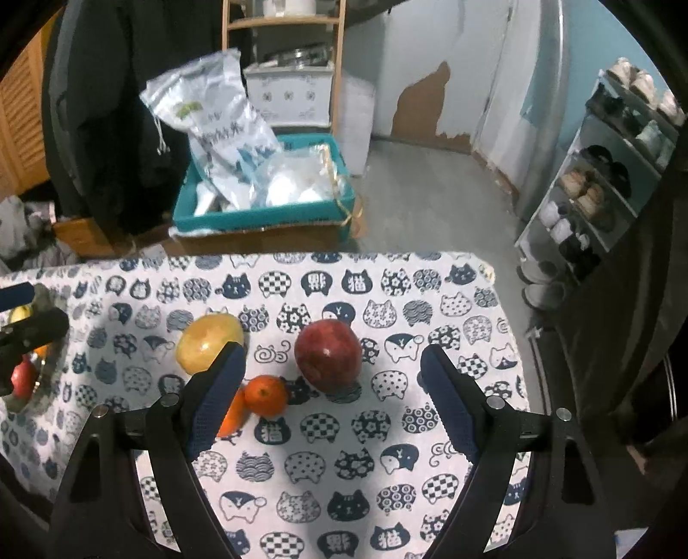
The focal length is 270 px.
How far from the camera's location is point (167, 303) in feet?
1.014

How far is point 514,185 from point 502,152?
22.5cm

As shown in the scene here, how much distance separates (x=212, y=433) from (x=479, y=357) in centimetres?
30.5

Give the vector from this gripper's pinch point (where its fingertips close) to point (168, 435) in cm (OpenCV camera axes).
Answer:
(-4.8, 0.8, -7.4)

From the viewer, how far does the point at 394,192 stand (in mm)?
1119

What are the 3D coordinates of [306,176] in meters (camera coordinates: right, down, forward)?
(-0.049, -0.196, 0.482)

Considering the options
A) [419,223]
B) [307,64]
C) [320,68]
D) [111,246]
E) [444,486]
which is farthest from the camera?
[419,223]

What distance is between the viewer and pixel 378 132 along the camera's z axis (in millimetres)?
1425

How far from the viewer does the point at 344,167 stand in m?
0.530

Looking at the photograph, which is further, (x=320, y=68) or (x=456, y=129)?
(x=456, y=129)

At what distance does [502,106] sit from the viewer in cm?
109.5

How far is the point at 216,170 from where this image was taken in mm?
475

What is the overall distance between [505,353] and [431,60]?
1517 millimetres

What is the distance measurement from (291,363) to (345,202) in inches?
12.16

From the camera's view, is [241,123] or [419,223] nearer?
[241,123]

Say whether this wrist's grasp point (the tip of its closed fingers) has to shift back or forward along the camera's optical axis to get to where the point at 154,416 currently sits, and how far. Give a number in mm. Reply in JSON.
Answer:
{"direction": "back", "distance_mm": 69}

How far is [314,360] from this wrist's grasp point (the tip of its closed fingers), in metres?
0.122

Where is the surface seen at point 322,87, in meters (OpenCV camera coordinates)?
(-0.024, -0.470, 0.532)

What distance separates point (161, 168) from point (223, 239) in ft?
0.901

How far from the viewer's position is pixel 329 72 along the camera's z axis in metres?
0.496

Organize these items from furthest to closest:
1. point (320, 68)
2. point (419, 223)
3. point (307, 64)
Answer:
point (419, 223) > point (307, 64) > point (320, 68)

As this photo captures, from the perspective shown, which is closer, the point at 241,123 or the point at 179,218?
the point at 179,218

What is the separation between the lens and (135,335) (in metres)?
0.275

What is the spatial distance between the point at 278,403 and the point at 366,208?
919 millimetres

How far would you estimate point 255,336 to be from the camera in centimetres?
30.5

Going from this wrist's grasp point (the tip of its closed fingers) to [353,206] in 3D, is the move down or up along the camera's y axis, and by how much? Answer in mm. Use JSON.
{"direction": "up", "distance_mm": 172}

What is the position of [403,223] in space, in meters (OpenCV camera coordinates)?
(0.276, -0.215, 1.001)
